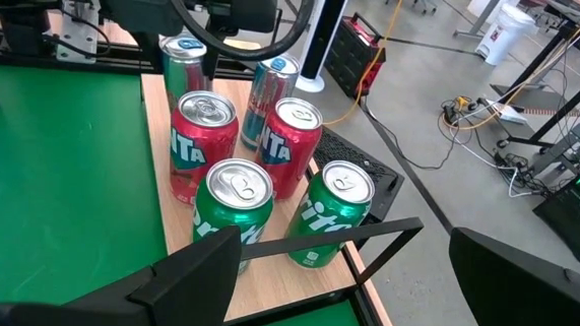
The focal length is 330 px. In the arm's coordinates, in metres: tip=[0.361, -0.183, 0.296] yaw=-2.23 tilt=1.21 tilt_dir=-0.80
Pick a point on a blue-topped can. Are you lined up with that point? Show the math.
Blue-topped can: pixel (277, 70)
Going straight down, the gripper lands: below the picture
Offset right in the picture ~ -0.029 m
Offset up in the picture ~ 0.310 m
Picture right, in the arm's axes = (cos(yaw), sin(yaw)) = (cos(-2.23), sin(-2.23)) = (-0.612, -0.790)
Picture up, in the arm's axes = (-sin(yaw), cos(yaw)) = (0.790, -0.612)
Move = offset right * picture right + offset up * picture up = -0.029 * (-0.612, -0.790) + 0.310 * (0.790, -0.612) = (0.263, -0.167) m
Goal = tip + move = (0.361, -0.183) + (0.263, -0.167) = (0.624, -0.350) m
Distance to move = sqrt(0.263**2 + (-0.167)**2) = 0.312 m
Lined up (within 0.02 m)? 0.312 >= 0.02, so no
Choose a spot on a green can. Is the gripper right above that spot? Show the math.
Green can: pixel (336, 199)
Going straight down, the gripper lands: below the picture
Offset right in the picture ~ 0.048 m
Offset up in the picture ~ 0.141 m
Picture right, in the arm's axes = (cos(yaw), sin(yaw)) = (cos(-2.23), sin(-2.23)) = (-0.612, -0.790)
Picture up, in the arm's axes = (-sin(yaw), cos(yaw)) = (0.790, -0.612)
Move = offset right * picture right + offset up * picture up = 0.048 * (-0.612, -0.790) + 0.141 * (0.790, -0.612) = (0.082, -0.124) m
Goal = tip + move = (0.361, -0.183) + (0.082, -0.124) = (0.443, -0.307) m
Distance to move = sqrt(0.082**2 + (-0.124)**2) = 0.149 m
Lined up (within 0.02 m)? 0.149 >= 0.02, so no
